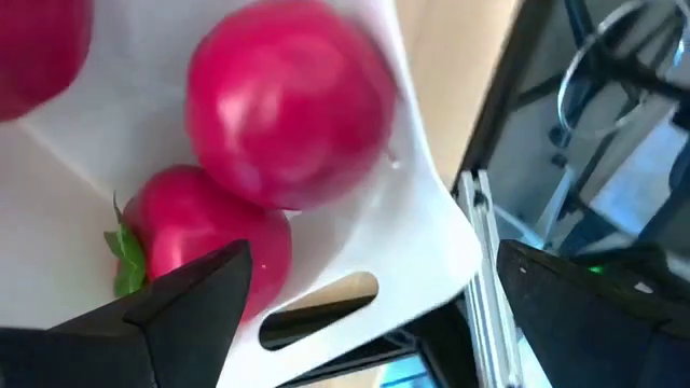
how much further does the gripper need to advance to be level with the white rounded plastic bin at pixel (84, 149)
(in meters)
0.044 meters
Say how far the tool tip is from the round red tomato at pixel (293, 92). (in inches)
2.2 inches
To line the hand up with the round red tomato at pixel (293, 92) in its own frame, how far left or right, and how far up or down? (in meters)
0.025 meters left, 0.050 meters up
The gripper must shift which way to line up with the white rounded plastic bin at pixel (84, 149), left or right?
left
